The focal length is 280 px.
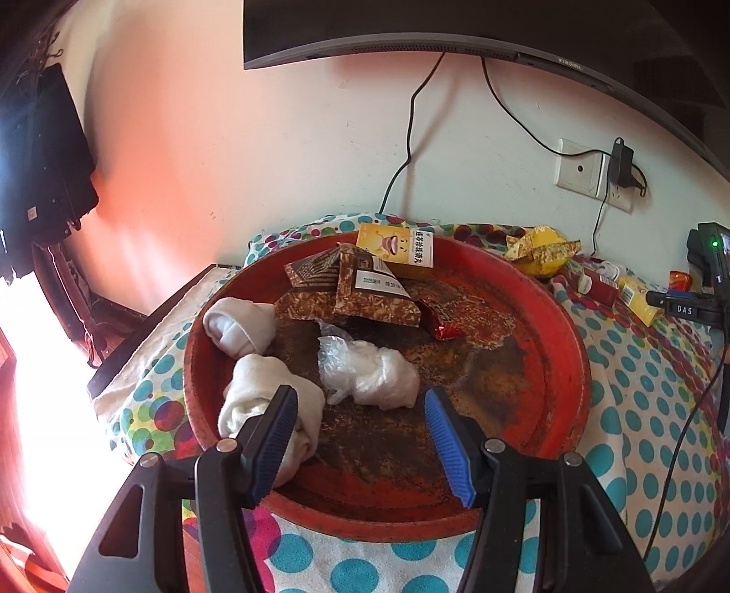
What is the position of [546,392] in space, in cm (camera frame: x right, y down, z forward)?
(15.1, 6.3, 18.5)

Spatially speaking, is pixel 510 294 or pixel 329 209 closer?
pixel 510 294

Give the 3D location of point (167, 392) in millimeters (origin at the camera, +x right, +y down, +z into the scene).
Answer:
(-162, 65, 189)

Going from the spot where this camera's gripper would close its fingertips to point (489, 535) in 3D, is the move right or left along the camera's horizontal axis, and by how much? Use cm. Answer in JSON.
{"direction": "right", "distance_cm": 2.8}

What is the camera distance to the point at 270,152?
47.1cm

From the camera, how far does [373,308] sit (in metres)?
0.212

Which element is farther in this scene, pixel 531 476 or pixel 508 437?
pixel 508 437

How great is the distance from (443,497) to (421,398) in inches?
2.93

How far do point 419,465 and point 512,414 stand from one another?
0.262ft

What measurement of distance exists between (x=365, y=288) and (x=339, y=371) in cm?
7.3

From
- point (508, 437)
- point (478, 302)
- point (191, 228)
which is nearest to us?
point (508, 437)

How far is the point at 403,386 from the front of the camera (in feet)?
0.544

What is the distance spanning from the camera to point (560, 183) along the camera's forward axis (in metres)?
0.336

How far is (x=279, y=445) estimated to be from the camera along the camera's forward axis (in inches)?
3.45

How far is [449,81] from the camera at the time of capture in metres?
0.307

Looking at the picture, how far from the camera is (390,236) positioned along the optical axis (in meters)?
0.301

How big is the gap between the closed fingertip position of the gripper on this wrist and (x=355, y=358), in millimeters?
45

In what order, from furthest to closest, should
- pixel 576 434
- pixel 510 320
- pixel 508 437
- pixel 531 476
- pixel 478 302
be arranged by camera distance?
pixel 478 302 → pixel 510 320 → pixel 508 437 → pixel 576 434 → pixel 531 476

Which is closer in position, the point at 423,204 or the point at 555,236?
the point at 555,236

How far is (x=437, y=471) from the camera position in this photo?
0.145 metres

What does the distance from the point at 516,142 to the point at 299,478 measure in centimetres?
50.5

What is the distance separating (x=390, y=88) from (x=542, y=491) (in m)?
0.507

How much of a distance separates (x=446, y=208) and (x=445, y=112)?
6.67 inches

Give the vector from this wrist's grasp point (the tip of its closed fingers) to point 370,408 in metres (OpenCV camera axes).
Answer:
(0.007, 0.029, 0.055)

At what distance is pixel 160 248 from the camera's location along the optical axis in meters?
0.758

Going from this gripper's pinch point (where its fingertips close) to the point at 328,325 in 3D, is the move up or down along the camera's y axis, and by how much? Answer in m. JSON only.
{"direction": "up", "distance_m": 0.027}

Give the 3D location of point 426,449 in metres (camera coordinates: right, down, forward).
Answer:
(0.042, 0.084, 0.159)
